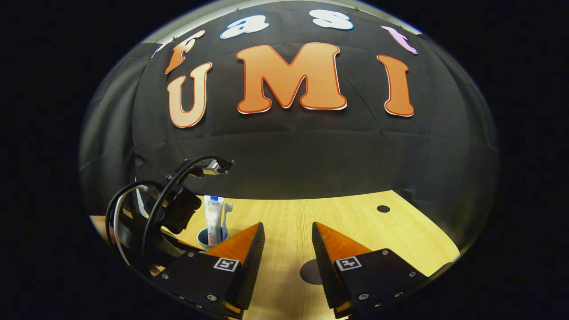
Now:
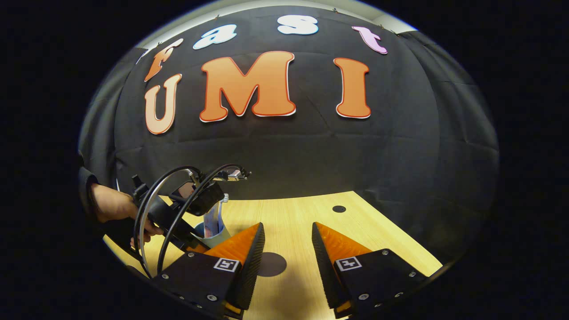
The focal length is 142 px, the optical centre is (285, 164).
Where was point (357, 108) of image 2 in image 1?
[403, 106]
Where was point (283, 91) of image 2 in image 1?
[333, 83]
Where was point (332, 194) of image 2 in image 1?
[373, 193]
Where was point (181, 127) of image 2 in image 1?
[213, 120]
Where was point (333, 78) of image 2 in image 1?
[379, 74]
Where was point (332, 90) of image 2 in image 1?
[379, 86]
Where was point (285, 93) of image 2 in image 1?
[335, 86]
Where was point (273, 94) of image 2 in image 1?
[322, 86]
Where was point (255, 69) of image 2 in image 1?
[300, 59]
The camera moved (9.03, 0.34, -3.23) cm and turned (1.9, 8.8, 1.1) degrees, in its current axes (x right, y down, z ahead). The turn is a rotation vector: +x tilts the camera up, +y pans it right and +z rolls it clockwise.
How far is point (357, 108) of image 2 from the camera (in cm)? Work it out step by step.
Match in image 1: (403, 106)
Lens distortion: too large to triangulate
Depth by eye ≈ 43.6 cm
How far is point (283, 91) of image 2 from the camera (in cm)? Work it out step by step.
Match in image 1: (333, 83)
Lens distortion: too large to triangulate
Depth by eye ≈ 41.7 cm
